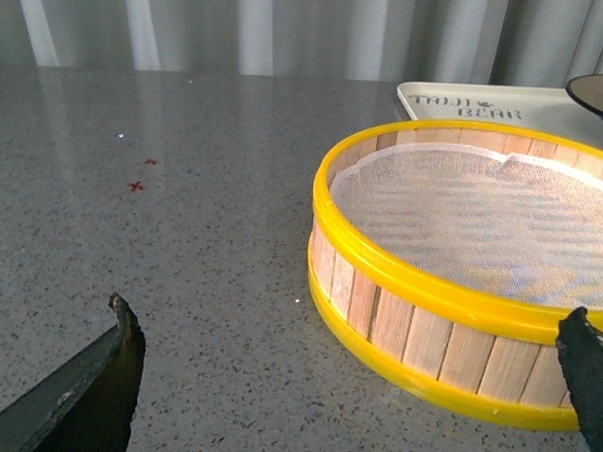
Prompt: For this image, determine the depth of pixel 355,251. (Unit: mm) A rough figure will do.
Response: around 234 millimetres

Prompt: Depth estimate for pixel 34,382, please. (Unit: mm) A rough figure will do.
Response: around 238 millimetres

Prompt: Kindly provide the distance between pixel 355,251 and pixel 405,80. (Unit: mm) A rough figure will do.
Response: around 550 millimetres

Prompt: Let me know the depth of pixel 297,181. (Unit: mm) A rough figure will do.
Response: around 431 millimetres

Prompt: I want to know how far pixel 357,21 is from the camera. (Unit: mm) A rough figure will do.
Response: around 678 millimetres

